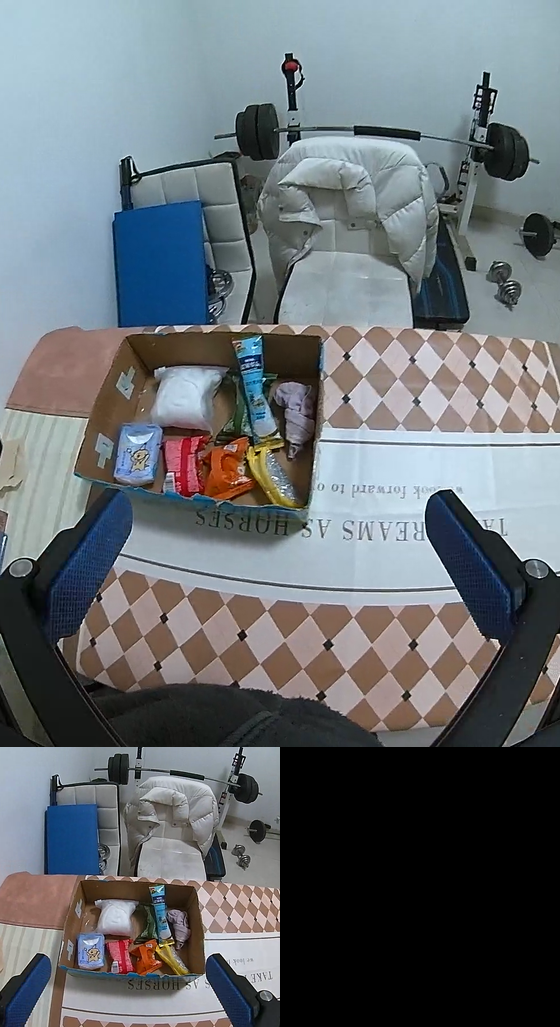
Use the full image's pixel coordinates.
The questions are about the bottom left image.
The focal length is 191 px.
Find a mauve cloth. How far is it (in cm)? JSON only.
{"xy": [179, 924], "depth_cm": 50.6}
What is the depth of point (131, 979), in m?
0.450
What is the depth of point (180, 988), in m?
0.454
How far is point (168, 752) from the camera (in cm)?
149.2
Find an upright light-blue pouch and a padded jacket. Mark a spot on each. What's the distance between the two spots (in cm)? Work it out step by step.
Upright light-blue pouch: pixel (160, 915), depth ≈ 49.4 cm
Padded jacket: pixel (170, 816), depth ≈ 109.8 cm
Difference in the image plane ≈ 58.3 cm
Depth difference = 109.8 − 49.4 = 60.4 cm
Straight-line distance = √(difference in the image plane² + depth difference²) = √(58.3² + 60.4²) = 83.9 cm
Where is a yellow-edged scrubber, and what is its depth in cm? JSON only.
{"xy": [171, 958], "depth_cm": 44.6}
